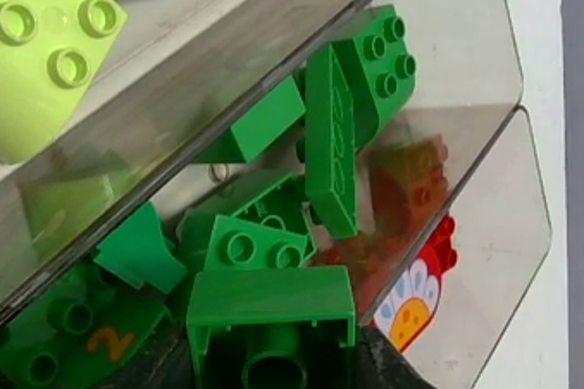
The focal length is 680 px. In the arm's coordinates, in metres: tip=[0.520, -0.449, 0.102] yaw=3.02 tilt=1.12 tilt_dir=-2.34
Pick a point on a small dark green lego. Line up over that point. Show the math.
Small dark green lego: pixel (273, 333)
Spot straight below the gripper: (276, 338)
Error right in the picture ≈ -0.013 m
Error up in the picture ≈ 0.005 m
Picture right, in the arm's axes = (cos(yaw), sin(yaw)) = (cos(3.02), sin(3.02)) = (-0.993, 0.121)
Picture up, in the arm's axes = (-sin(yaw), cos(yaw)) = (-0.121, -0.993)
Move = error right × picture right + error up × picture up = -0.013 × (-0.993, 0.121) + 0.005 × (-0.121, -0.993) = (0.012, -0.007) m
New position = tip + move = (0.520, -0.449) + (0.012, -0.007) = (0.532, -0.456) m
Distance to move = √(0.012² + (-0.007)²) = 0.014 m
Lined up before the move (within 0.02 m)? 0.014 < 0.02, so yes
